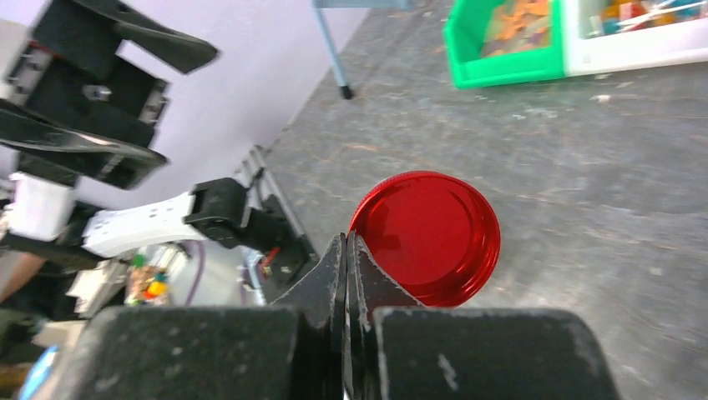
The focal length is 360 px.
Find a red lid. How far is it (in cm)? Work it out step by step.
Position in the image: (423, 221)
Edges: (379, 183), (486, 281)
Size in pixels = √((486 − 379)² + (281 − 183)²) = 145 px
True size ≈ 6.1 cm
Depth = focal length × true size ÷ size in pixels = 360 × 6.1 ÷ 145 = 15.1 cm
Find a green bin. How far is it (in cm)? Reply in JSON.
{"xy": [529, 66], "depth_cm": 34.3}
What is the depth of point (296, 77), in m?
0.79
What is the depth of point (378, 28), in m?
0.65
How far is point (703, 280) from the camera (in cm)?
22.9
